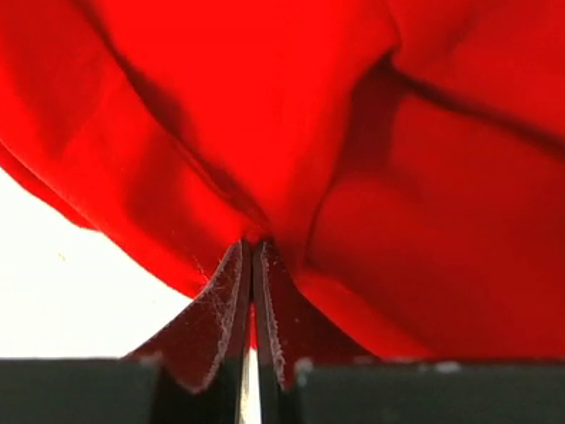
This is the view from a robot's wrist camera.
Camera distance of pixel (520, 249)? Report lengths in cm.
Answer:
12.2 cm
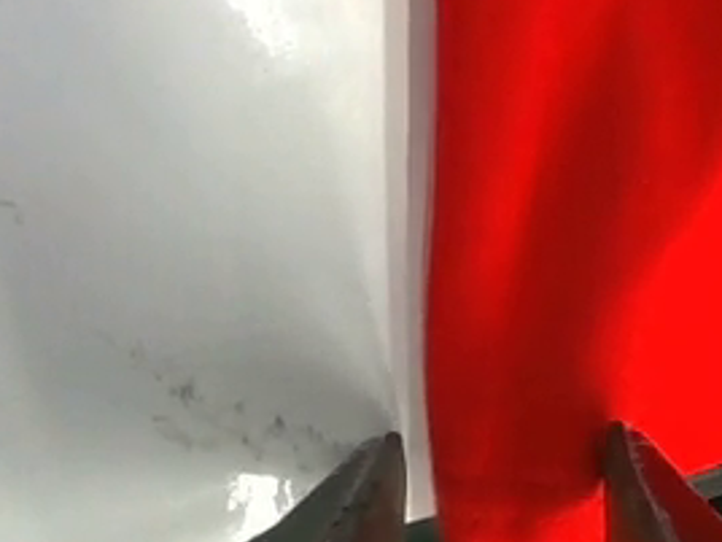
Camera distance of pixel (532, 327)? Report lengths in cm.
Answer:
14.3 cm
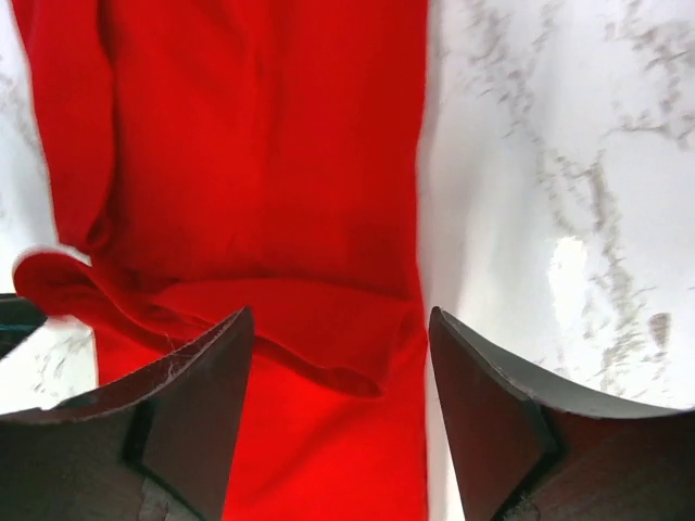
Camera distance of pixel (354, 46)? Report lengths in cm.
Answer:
17.8 cm
